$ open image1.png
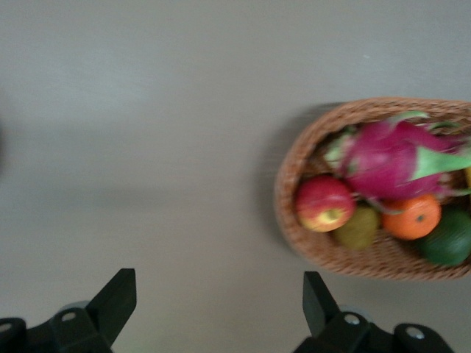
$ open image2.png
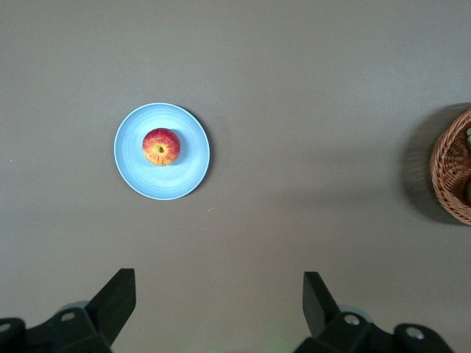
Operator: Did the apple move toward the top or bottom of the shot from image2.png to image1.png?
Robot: bottom
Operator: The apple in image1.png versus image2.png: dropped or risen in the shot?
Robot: dropped
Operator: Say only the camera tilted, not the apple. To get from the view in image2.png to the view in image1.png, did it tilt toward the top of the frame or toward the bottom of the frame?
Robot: toward the top of the frame
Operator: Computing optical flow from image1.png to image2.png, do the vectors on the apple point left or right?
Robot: left
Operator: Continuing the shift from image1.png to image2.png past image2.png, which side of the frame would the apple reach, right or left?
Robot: left
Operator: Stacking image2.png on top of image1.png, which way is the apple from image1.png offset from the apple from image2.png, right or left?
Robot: right
